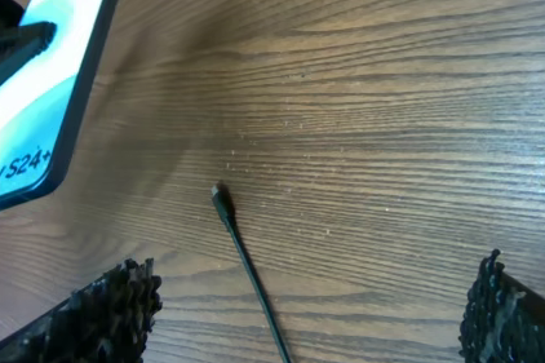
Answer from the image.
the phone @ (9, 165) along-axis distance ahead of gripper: 7.7 centimeters
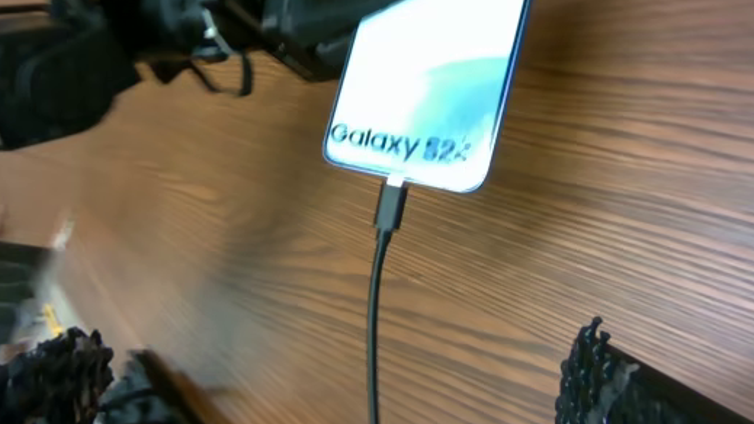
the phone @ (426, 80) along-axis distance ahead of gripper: 12.8 centimeters
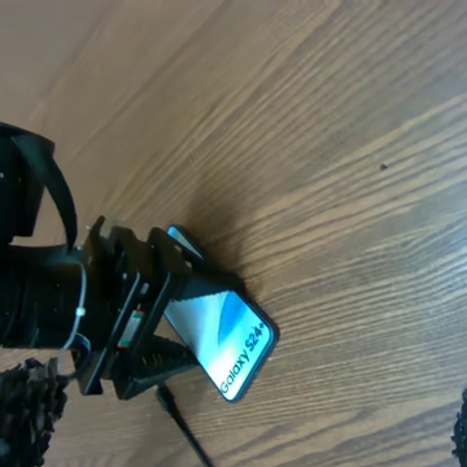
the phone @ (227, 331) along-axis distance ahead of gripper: 20.1 centimeters
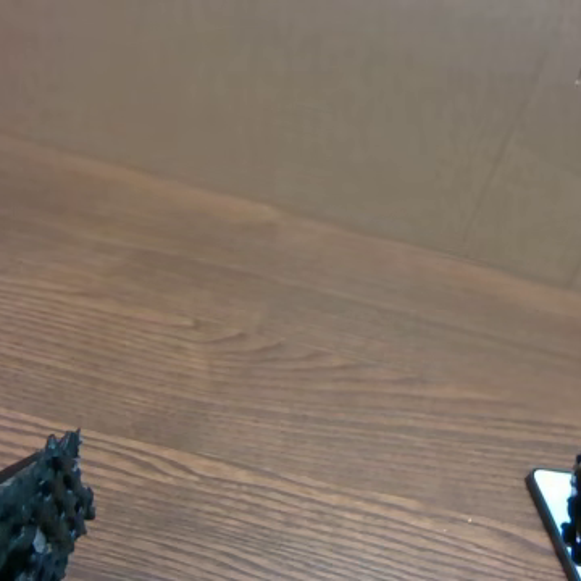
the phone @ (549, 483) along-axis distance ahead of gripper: 17.9 centimeters
